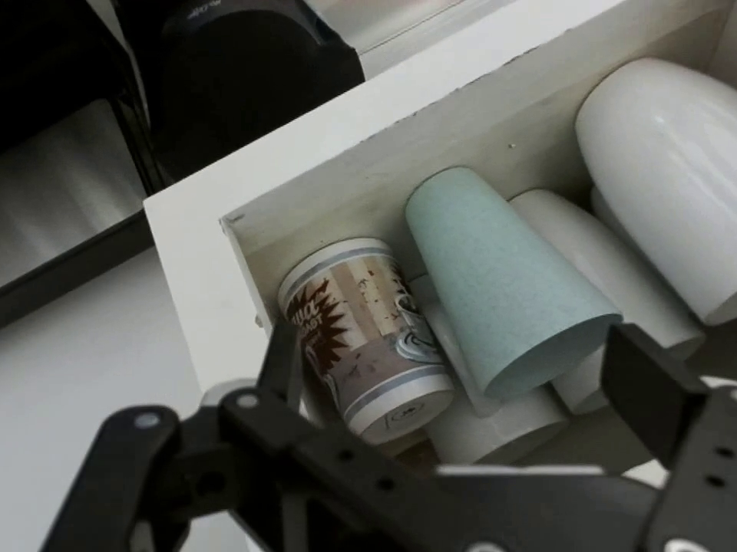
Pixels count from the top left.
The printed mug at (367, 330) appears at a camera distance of 13.3 inches.
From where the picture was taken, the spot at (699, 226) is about 11.9 inches away.
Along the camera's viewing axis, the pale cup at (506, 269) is 12.1 inches out.
